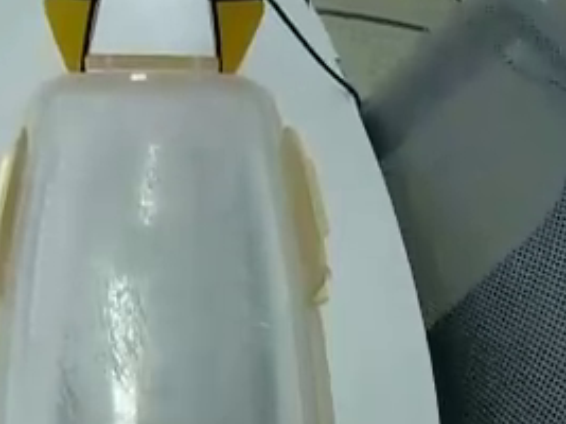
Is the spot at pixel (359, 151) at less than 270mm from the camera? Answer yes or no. No
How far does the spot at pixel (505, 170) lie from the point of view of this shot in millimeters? 289mm
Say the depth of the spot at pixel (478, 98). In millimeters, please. 312mm
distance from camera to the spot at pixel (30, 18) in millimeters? 381mm
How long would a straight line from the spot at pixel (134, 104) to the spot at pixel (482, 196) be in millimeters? 242mm
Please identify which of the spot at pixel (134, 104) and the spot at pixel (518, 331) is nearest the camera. The spot at pixel (134, 104)
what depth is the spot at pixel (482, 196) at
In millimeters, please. 303mm
